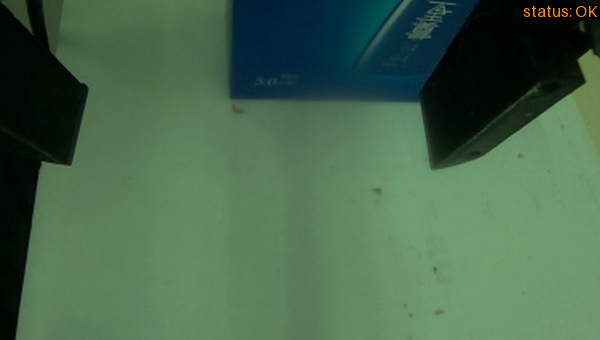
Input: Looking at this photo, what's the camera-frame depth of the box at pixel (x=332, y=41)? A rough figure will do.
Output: 234 mm
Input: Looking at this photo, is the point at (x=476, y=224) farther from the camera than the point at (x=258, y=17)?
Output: yes
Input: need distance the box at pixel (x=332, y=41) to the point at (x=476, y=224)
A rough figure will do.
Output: 197 mm
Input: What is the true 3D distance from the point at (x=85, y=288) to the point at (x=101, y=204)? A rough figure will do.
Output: 57 mm
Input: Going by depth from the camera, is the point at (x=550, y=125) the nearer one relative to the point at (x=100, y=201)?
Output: no
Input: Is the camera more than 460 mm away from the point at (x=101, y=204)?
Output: no
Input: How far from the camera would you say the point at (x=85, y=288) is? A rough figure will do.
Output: 227 mm
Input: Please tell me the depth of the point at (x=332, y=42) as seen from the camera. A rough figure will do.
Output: 236 mm
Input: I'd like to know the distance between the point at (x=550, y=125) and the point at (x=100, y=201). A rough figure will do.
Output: 419 mm
